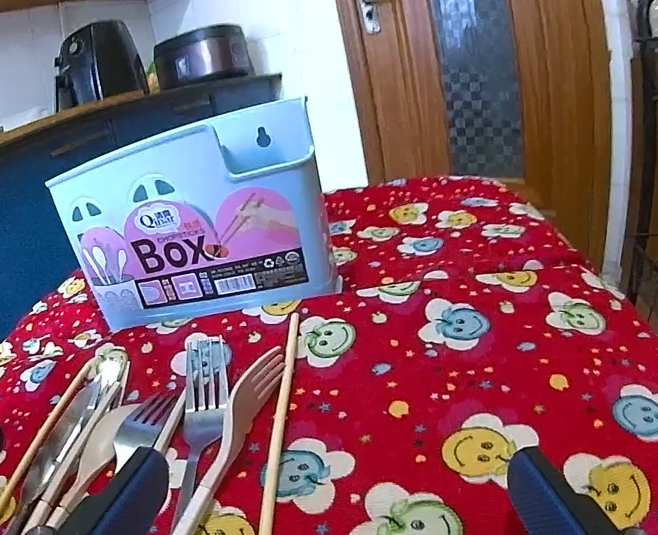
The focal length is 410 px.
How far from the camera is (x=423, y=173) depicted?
55.44 inches

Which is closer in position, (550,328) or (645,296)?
(550,328)

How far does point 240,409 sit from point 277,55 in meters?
1.481

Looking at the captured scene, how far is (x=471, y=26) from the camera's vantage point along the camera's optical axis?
1.120m

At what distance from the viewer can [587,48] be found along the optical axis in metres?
0.991

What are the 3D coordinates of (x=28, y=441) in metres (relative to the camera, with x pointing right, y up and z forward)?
(-0.194, -0.101, 0.194)

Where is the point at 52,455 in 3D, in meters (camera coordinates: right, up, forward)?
(-0.159, -0.098, 0.176)

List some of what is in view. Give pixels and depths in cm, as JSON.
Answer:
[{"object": "wooden door", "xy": [470, 21], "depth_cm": 111.5}, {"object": "light-blue utensil box", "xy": [201, 243], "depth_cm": 25.2}, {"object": "red smiley-print cloth", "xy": [503, 371], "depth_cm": 17.6}, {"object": "beige plastic fork", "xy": [241, 404], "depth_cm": 17.7}]

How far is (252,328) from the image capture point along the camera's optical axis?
0.248 metres

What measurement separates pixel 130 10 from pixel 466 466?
1.873 meters

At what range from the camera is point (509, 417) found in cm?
15.0

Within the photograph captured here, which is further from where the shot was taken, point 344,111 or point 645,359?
point 344,111

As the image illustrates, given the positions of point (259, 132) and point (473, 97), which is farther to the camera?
point (473, 97)

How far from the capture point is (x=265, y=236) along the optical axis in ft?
0.830

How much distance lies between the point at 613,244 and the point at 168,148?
1.477 m

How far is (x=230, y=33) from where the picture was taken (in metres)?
1.168

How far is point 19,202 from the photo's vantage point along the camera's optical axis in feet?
1.904

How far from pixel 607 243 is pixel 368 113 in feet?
3.169
